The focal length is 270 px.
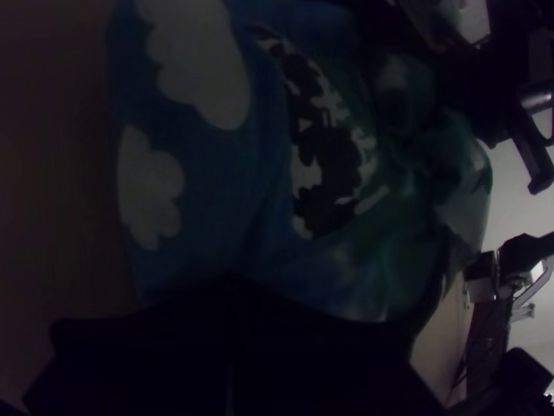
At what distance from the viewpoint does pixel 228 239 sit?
0.084 metres

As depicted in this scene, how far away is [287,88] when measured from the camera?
0.315 ft

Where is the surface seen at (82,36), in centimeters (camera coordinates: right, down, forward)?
(-7.6, -7.4, 7.1)

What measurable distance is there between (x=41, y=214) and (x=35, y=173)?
0.046 ft

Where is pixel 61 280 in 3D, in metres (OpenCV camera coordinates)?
(-0.063, 0.022, 0.058)

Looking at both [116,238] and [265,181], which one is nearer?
[116,238]

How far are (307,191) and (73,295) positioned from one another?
0.089 m

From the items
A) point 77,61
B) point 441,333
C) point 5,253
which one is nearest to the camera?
point 5,253

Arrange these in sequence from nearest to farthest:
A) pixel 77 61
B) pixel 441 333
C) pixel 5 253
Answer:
pixel 5 253 → pixel 77 61 → pixel 441 333

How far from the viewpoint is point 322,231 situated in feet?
0.346

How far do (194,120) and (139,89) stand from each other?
21mm

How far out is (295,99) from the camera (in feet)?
0.321

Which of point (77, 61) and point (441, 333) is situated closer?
point (77, 61)

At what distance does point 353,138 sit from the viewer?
0.365 feet

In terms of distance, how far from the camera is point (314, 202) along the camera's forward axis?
0.338 ft

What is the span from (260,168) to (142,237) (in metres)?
0.045

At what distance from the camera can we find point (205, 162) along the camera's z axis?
8.1 centimetres

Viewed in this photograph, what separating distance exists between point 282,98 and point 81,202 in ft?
0.263

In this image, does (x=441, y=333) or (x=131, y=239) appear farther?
(x=441, y=333)

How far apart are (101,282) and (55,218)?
0.025m

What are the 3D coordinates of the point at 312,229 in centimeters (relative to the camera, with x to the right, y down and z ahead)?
(1.4, 0.8, 10.3)

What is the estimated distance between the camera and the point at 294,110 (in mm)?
98

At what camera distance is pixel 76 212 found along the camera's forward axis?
6.4 centimetres
